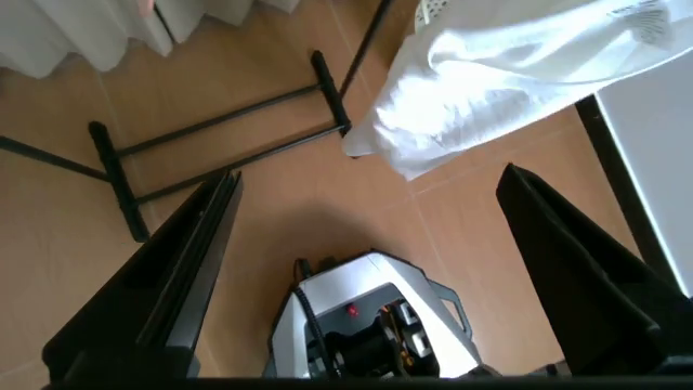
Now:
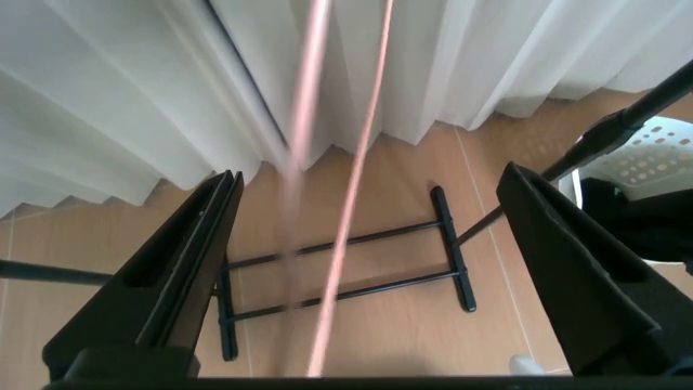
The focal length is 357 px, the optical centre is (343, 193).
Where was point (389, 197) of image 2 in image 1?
[272, 65]
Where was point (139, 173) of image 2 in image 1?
out of view
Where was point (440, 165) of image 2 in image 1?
[316, 30]
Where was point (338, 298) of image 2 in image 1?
[240, 164]
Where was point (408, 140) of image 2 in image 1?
[283, 7]
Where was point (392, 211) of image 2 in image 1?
[277, 79]
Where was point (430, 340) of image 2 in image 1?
[327, 187]
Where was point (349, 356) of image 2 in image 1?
[259, 214]
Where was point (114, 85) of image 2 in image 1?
out of view
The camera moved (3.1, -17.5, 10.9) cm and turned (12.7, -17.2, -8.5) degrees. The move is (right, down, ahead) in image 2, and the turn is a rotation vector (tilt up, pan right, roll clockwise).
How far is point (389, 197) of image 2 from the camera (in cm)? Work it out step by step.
Match in image 1: (272, 65)
Lens distortion: small
Corrected for the turn = (272, 65) rotated by (-12.7, 17.2, 8.5) degrees = (394, 149)
Parallax in y = 149 - 197 = -48 px
Pixels from centre = 149 - 193 = -44 px
Depth = (focal length · move down - pixels from centre · move ahead) / parallax = (357 · (-17.5) - (-44) · 10.9) / (-48) = (-6247.5 - (-479.6)) / (-48) = -5767.9 / (-48) = 120.2 cm
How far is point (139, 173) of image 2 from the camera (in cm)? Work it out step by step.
Match in image 1: out of view, so can't triangulate
Depth ≈ 113.6 cm
